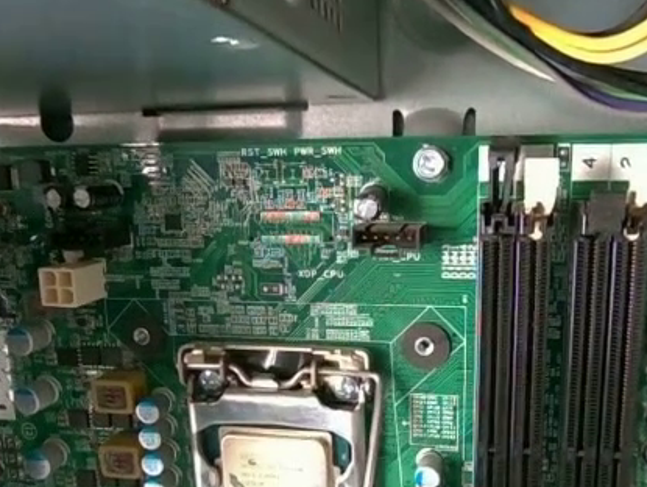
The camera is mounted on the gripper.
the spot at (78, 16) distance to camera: 3in
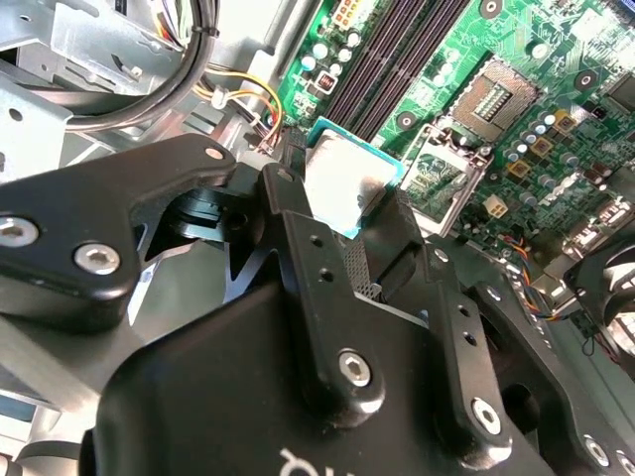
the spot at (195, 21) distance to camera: 8in
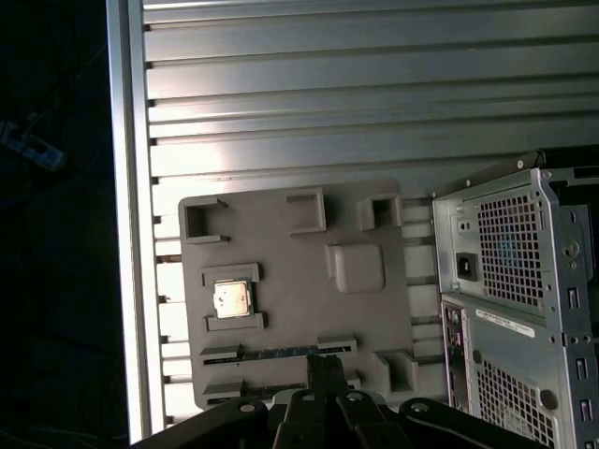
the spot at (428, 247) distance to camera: 15in
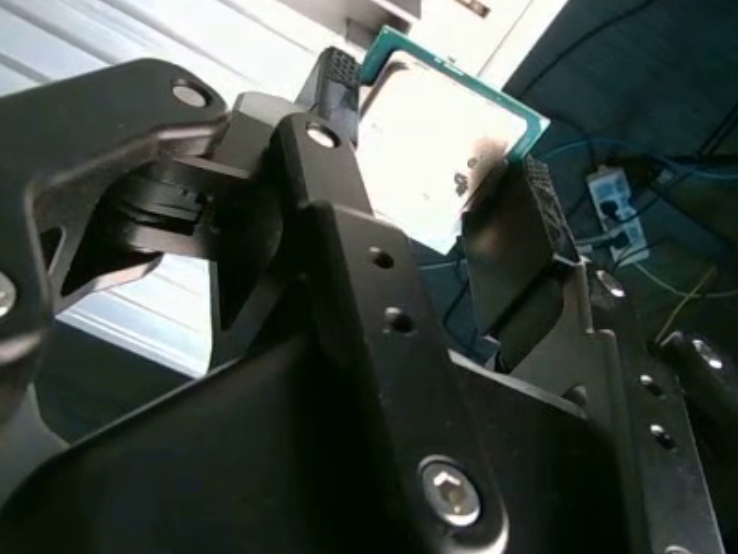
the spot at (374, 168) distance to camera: 6in
